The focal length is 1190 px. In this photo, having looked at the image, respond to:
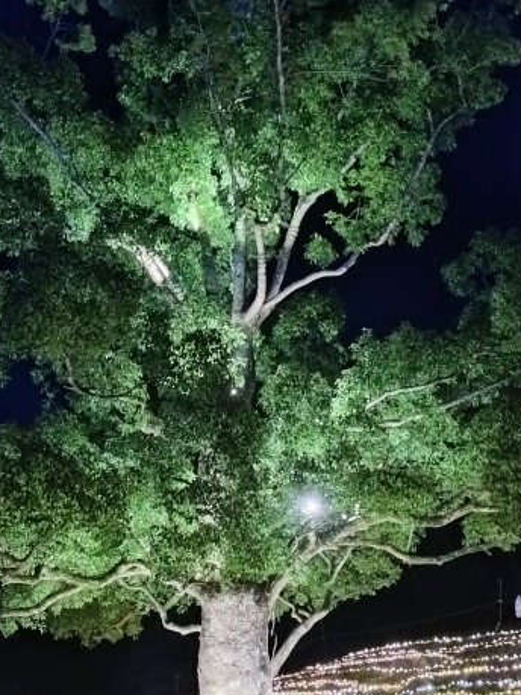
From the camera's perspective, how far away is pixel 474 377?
40.9ft

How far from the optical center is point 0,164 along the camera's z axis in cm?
1291

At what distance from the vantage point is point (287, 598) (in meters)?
15.4

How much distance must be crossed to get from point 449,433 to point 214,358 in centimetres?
256

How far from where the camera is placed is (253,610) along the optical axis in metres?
12.7

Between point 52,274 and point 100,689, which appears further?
point 100,689

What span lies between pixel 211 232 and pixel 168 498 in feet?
11.0

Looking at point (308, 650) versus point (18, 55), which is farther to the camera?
point (308, 650)

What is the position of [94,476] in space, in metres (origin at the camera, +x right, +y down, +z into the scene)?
(-1.67, 1.30, 11.92)

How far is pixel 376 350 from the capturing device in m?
12.3

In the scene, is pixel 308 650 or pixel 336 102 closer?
pixel 336 102

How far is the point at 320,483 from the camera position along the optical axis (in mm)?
12326

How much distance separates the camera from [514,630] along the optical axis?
2064cm

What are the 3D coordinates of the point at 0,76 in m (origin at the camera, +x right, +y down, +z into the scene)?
(-2.68, -2.79, 12.38)

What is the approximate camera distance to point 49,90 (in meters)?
12.5

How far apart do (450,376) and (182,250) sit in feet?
10.5

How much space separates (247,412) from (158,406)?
4.29 ft

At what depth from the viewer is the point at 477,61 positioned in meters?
12.8

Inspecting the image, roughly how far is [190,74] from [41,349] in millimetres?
3385

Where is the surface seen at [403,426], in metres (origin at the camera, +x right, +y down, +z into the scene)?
(1.48, 0.82, 12.33)

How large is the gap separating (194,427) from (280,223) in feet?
9.97
